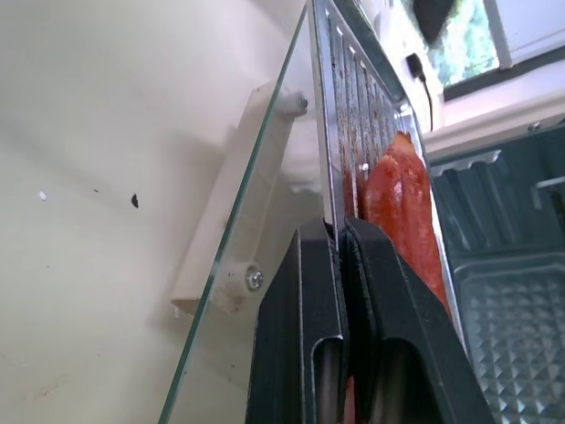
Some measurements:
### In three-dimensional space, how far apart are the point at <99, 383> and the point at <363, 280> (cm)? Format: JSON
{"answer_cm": 11.6}

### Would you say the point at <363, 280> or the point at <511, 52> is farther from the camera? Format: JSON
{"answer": "point at <511, 52>"}

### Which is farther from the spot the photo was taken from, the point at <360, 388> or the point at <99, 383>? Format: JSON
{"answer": "point at <99, 383>"}

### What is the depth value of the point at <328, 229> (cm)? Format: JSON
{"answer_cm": 9.1}

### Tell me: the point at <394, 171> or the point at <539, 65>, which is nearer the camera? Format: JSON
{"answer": "point at <394, 171>"}

